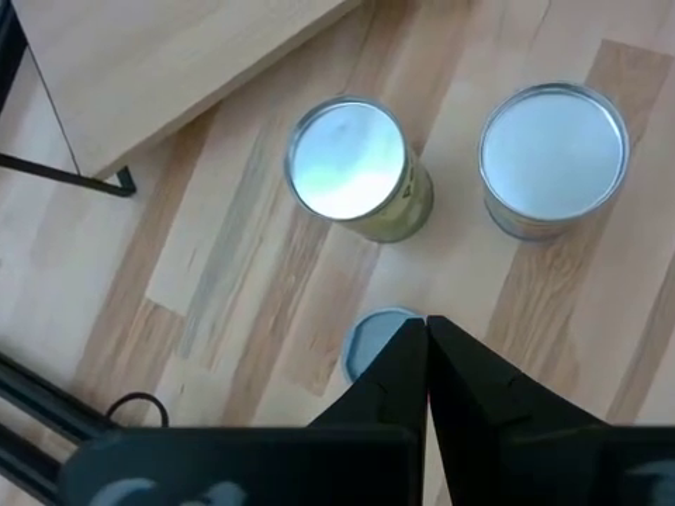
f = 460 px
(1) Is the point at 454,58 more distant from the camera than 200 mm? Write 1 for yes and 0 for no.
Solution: 1
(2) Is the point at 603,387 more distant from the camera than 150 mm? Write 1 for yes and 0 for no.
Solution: 1
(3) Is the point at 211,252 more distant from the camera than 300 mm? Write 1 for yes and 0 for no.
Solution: 1
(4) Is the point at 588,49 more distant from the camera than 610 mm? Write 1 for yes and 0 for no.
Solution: 0
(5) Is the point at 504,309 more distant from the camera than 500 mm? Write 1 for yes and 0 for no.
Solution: 0
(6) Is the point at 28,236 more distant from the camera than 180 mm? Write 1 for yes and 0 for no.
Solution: 1
